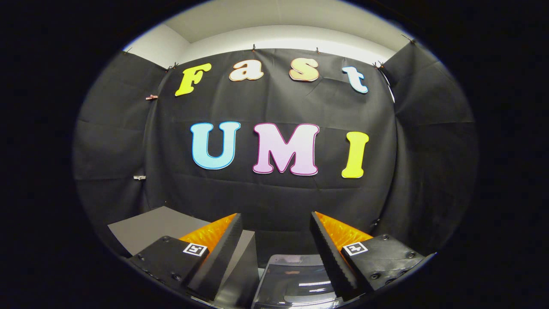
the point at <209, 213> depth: 755 millimeters
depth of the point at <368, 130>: 739 millimeters
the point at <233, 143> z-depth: 733 millimeters
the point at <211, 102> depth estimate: 715 millimeters
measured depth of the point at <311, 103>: 727 millimeters
